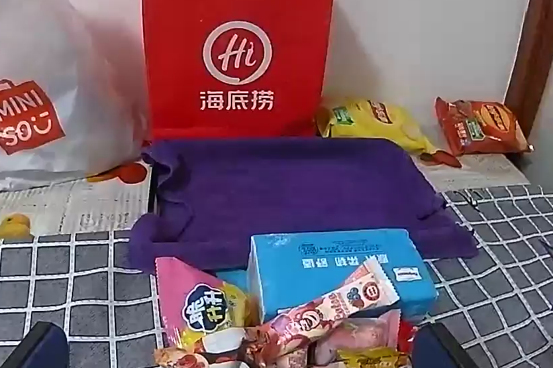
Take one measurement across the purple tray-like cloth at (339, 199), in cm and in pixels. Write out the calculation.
Real size ≈ 34.3 cm
Edge pixels: (154, 206), (441, 196)
Apparent size = √((441 − 154)² + (206 − 196)²) = 287 px
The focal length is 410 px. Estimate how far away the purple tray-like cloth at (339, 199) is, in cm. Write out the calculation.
Depth = focal length × real size / apparent size = 410 × 34.3 / 287 = 49.0 cm
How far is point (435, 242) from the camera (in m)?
0.418
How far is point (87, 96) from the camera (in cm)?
45.3
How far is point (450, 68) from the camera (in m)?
0.657
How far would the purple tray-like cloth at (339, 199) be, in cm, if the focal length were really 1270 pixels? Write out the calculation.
Depth = focal length × real size / apparent size = 1270 × 34.3 / 287 = 151.8 cm
